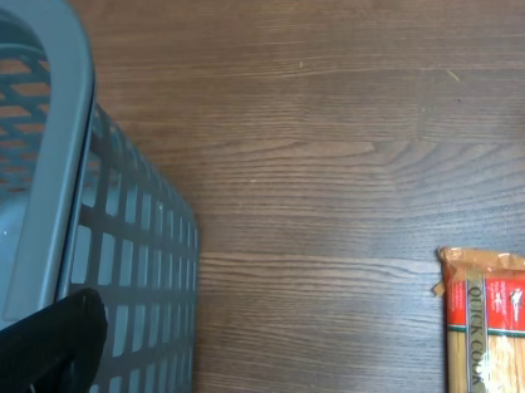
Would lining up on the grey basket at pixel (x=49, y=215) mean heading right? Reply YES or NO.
NO
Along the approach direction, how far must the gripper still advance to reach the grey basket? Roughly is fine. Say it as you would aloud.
fifty-five millimetres
